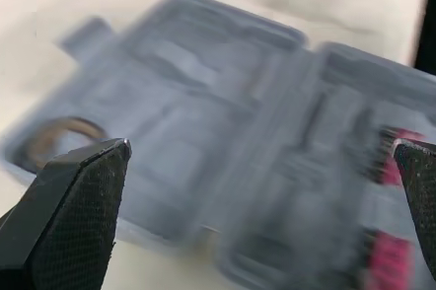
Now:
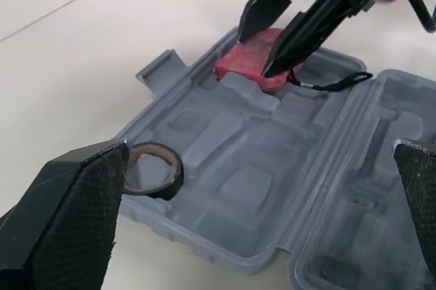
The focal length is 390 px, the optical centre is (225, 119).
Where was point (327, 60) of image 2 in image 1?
[268, 31]
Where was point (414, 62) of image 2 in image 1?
[355, 35]
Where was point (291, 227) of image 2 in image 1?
[220, 206]
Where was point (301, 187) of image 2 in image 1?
[233, 164]
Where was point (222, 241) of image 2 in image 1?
[147, 222]
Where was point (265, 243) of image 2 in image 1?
[193, 223]
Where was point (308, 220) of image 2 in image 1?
[238, 198]
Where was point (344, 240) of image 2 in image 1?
[276, 217]
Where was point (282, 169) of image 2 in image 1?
[215, 144]
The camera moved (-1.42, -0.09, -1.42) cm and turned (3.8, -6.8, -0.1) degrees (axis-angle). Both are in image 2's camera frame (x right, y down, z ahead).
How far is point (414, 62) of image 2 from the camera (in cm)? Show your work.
Match in image 1: (355, 35)
Lens distortion: small
Without the rotation = (355, 35) rotated by (-3.8, 6.8, 0.1) degrees = (407, 59)
Parallax in x = 407 - 414 = -7 px, too small to triangulate
Estimated depth ~ 33.6 cm
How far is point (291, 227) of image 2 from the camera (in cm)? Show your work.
Match in image 1: (220, 206)
Lens distortion: small
Without the rotation = (220, 206) rotated by (-3.8, 6.8, 0.1) degrees = (267, 234)
Parallax in x = 267 - 291 = -24 px
Pixels from centre = 267 - 225 = 42 px
Depth = (focal length * move right - pixels from centre * move ahead) / parallax = (390 * (-1.42) - 42 * (-1.42)) / (-24) = (-553.8 - (-59.64)) / (-24) = -494.16 / (-24) = 20.6 cm
